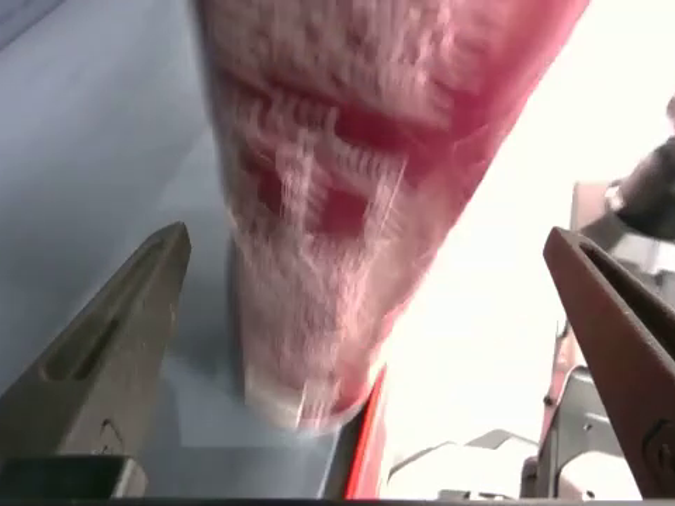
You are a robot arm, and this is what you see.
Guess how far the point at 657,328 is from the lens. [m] Maybe 0.093 m.
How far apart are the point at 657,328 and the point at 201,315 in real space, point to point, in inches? I'd say 7.1 in.
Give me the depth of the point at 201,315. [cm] 21.8 cm, roughly.
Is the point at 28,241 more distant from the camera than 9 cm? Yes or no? Yes.
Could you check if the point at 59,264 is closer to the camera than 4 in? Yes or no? No.
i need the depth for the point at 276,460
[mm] 185 mm or so.
